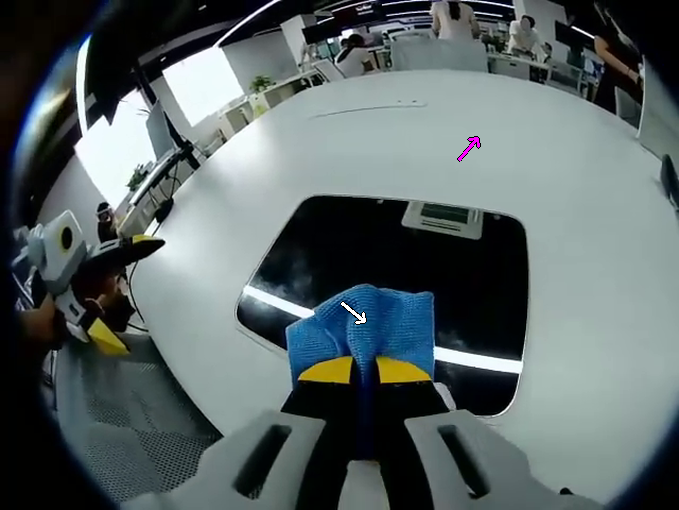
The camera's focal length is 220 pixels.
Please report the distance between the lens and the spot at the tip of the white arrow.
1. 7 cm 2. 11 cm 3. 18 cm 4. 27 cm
2
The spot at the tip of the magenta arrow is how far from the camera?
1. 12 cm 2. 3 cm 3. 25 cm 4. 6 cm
3
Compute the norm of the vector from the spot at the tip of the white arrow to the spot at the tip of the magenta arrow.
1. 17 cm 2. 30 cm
2
